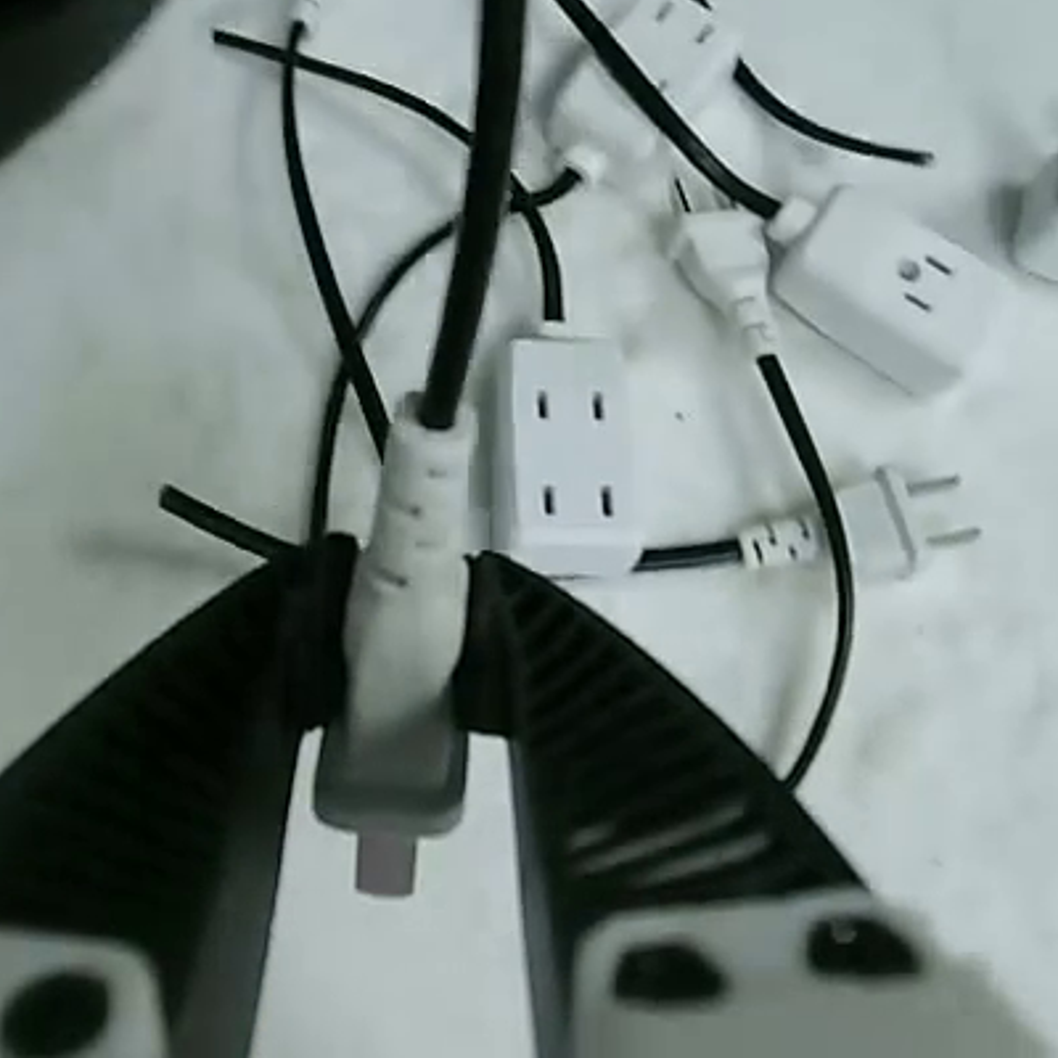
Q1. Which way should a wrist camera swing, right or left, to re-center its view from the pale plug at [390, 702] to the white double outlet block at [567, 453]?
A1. right

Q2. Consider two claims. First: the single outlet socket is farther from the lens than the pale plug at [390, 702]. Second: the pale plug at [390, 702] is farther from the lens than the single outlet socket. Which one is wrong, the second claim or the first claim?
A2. the second claim

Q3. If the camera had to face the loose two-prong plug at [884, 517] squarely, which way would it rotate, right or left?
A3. right

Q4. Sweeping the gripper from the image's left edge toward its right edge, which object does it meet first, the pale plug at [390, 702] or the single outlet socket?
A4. the pale plug

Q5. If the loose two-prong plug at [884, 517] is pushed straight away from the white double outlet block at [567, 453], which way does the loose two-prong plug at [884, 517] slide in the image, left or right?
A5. right

